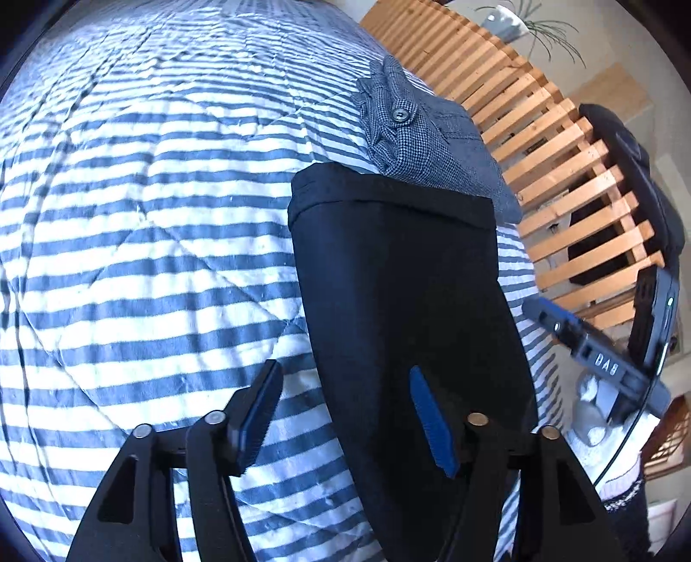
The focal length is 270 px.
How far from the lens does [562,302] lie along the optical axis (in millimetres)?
344

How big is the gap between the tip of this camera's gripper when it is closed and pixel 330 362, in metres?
0.009

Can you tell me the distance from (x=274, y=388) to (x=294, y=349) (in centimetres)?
4.3

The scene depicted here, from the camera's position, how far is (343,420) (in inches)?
5.03

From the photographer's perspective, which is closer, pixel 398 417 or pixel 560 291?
pixel 398 417

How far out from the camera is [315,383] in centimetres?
14.0

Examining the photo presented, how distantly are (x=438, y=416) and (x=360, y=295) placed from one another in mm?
73

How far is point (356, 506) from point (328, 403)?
0.231ft

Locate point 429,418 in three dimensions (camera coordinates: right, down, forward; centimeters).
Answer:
(3.0, 4.3, 8.6)

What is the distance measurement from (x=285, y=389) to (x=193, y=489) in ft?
0.292

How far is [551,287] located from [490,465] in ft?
1.481

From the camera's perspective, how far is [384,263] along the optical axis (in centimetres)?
14.6

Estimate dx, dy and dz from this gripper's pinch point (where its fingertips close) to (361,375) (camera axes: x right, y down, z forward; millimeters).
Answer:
(8, 4, -2)

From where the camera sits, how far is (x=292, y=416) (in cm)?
12.8

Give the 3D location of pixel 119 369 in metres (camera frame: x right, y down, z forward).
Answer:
(-0.107, 0.034, 0.090)

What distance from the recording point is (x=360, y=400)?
0.414 ft

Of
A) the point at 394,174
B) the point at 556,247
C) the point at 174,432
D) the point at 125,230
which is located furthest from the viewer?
the point at 556,247

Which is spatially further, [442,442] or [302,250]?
[302,250]

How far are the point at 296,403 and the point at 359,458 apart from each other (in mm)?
44

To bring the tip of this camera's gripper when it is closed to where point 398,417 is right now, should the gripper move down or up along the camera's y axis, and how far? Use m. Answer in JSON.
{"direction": "down", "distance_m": 0.028}

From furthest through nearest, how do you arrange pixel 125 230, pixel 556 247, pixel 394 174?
pixel 556 247, pixel 394 174, pixel 125 230

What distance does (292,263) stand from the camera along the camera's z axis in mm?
155

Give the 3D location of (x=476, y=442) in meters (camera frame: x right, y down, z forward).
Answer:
(0.038, 0.042, 0.063)

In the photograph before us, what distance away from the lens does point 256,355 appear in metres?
0.128

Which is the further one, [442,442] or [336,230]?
[336,230]

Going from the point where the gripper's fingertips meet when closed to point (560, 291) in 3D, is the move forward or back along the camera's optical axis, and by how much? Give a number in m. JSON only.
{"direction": "forward", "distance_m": 0.224}

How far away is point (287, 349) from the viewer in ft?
0.452
